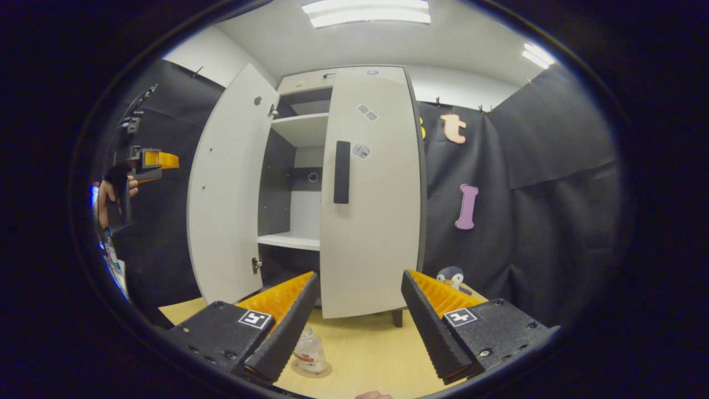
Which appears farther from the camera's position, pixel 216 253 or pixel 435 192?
pixel 435 192

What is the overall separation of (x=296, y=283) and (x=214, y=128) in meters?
0.420

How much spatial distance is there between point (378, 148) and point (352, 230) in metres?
0.242

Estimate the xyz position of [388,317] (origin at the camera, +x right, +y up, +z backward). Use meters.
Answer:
(0.129, -0.508, -0.562)

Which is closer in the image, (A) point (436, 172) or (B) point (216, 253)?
(B) point (216, 253)

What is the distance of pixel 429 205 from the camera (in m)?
0.958

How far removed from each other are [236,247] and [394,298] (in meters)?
0.477

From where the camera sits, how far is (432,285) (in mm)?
111

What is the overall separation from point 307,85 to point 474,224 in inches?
46.11

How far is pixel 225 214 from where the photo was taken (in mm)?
373

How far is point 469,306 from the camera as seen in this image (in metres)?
0.074

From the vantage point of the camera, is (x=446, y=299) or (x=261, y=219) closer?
(x=446, y=299)

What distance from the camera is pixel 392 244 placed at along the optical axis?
426 millimetres

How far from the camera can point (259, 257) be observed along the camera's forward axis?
1.756ft

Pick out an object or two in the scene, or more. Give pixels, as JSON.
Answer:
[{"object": "clear plastic bottle", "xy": [309, 352]}]

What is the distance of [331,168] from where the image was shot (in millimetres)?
397

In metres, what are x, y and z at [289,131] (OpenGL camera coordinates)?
(-0.245, 0.306, -0.579)

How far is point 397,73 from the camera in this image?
18.78 inches
